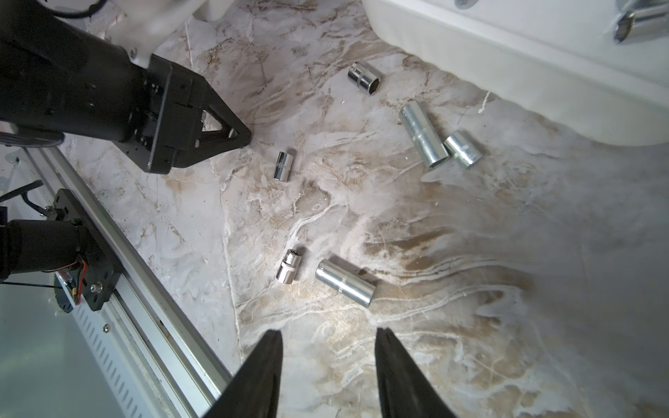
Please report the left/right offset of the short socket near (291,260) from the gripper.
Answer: 3.5 cm left
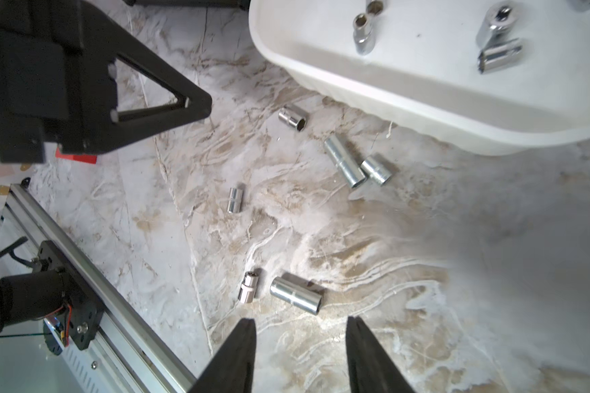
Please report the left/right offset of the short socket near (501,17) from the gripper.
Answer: 13.9 cm right
